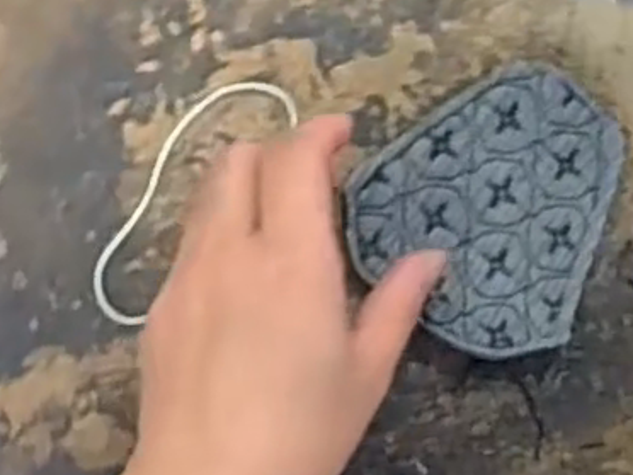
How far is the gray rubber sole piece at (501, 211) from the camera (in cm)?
39.8
